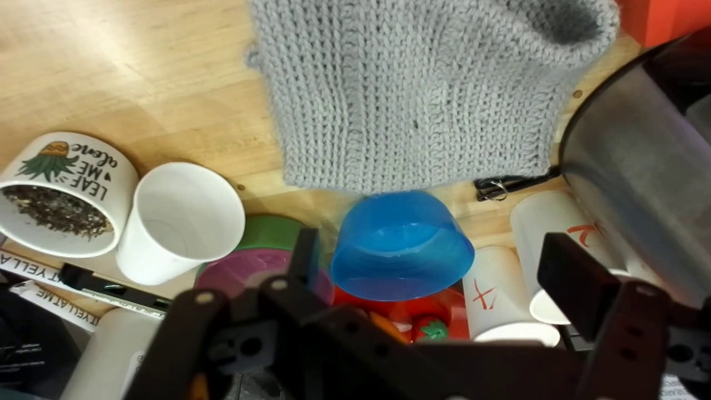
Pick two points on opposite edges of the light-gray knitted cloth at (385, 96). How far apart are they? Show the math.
Real size ≈ 18.7 cm
Edges: (270, 96), (569, 96)
Apparent size = 569 - 270 = 299 px
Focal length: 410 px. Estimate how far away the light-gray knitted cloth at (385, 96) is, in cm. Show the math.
Depth = focal length * real size / apparent size = 410 * 18.7 / 299 = 25.6 cm
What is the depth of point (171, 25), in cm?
23.4
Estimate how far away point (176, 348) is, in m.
0.088
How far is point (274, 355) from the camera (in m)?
0.114
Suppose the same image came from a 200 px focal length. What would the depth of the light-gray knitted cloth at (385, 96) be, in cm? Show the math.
Depth = focal length * real size / apparent size = 200 * 18.7 / 299 = 12.5 cm
